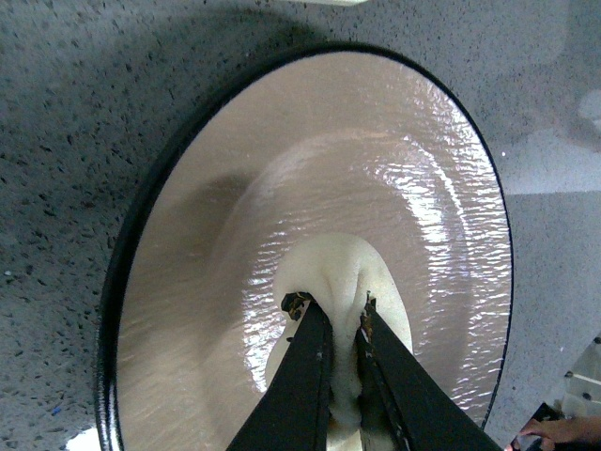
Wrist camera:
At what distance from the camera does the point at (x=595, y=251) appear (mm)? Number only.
471

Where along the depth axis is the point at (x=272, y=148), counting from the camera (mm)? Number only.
134

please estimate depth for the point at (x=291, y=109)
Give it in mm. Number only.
131

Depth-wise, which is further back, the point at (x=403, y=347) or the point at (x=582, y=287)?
point at (x=582, y=287)

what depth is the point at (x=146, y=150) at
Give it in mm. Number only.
137

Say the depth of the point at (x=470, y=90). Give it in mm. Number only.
279

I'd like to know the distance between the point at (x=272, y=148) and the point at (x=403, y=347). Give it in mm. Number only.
84

